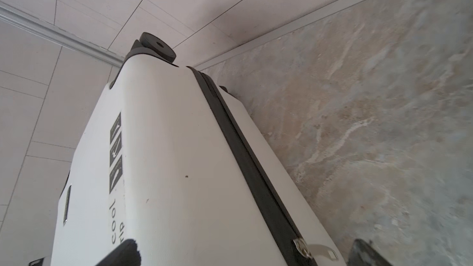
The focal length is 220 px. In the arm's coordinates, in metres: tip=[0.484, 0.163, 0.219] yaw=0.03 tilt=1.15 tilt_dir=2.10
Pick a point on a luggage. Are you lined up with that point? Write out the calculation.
Luggage: at (180, 181)
Where the gripper would land if lowered vertically: (379, 246)
Offset right in the image ≈ -0.071 m
Offset up in the image ≈ 0.043 m
Image right, in the arm's axes = (cos(yaw), sin(yaw)) = (cos(0.03), sin(0.03)) = (1.000, 0.030)
Image up, in the arm's axes = (-sin(yaw), cos(yaw)) = (-0.030, 1.000)
Move = offset right × image right + offset up × image up = -0.071 × (1.000, 0.030) + 0.043 × (-0.030, 1.000) = (-0.072, 0.041) m
New position = tip + move = (0.484, 0.163) + (-0.072, 0.041) = (0.412, 0.204) m
Distance to move = √((-0.072)² + 0.041²) = 0.083 m
Lined up (within 0.02 m)? 0.083 ≥ 0.02, so no
